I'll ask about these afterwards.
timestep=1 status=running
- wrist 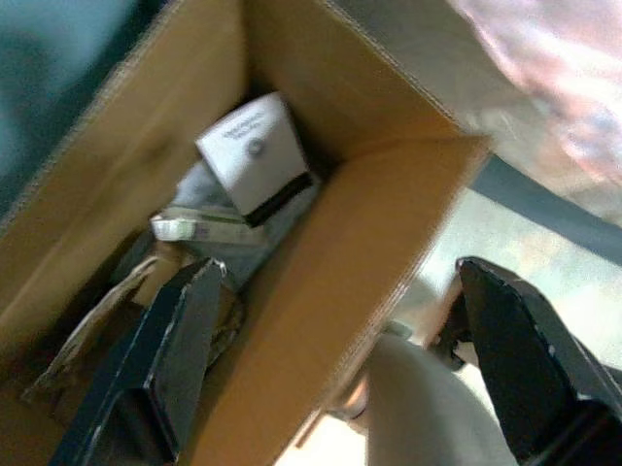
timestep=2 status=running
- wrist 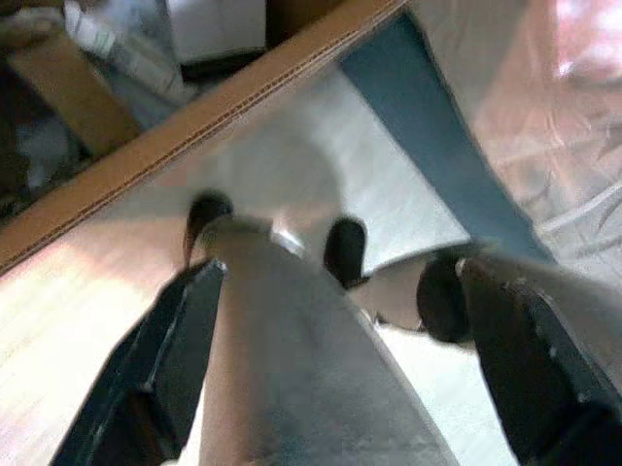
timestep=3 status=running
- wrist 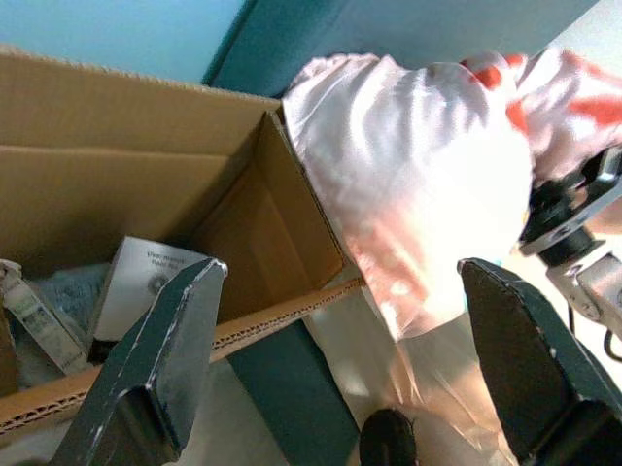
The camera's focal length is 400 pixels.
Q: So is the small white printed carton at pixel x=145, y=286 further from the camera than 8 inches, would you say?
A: yes
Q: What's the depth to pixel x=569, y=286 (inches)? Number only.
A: 15.0
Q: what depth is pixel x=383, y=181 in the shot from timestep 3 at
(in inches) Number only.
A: 14.8
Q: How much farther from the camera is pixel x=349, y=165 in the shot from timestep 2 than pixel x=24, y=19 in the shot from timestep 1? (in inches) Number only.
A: 16.2
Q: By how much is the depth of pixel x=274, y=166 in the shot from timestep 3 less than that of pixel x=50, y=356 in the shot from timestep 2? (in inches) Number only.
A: 5.1
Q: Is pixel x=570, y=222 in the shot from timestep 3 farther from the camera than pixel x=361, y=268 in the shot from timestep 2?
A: no
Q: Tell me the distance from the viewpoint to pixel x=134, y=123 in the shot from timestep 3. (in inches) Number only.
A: 12.7
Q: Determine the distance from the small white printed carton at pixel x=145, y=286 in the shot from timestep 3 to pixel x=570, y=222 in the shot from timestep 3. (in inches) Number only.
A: 18.4
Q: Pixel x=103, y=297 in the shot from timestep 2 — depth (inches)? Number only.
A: 22.9
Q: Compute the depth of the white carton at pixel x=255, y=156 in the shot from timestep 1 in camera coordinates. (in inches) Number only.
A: 18.2
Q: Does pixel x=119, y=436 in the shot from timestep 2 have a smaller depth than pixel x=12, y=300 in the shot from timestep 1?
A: yes
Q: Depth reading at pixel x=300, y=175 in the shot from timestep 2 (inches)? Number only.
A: 25.2
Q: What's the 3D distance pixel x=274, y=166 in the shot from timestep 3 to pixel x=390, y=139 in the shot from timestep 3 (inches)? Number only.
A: 5.3
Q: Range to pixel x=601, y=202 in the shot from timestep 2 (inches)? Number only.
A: 16.3
